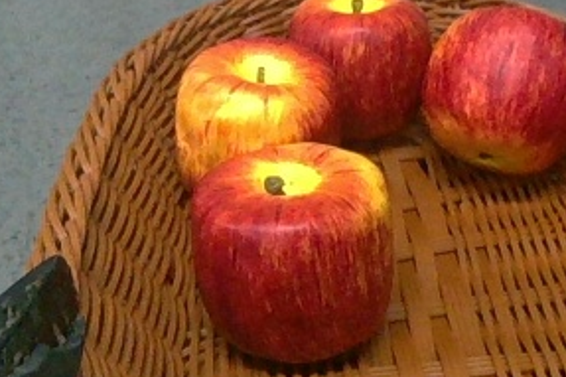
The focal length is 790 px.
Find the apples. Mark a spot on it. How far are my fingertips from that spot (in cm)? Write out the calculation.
Where the fingertips would meet: at (390, 269), depth ≈ 10.2 cm
Apples: at (292, 249), depth ≈ 23.3 cm
Forward = object depth − fingertip depth = 23.3 − 10.2 = 13.1 cm
Right of the fingertips ≈ -1.7 cm
Down from the fingertips ≈ 2.2 cm
Total distance = √(forward² + right² + down²) = √(13.1² + (-1.7)² + 2.2²) = 13.4 cm
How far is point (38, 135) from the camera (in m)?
0.405
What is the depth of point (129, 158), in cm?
30.1
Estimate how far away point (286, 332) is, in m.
0.242
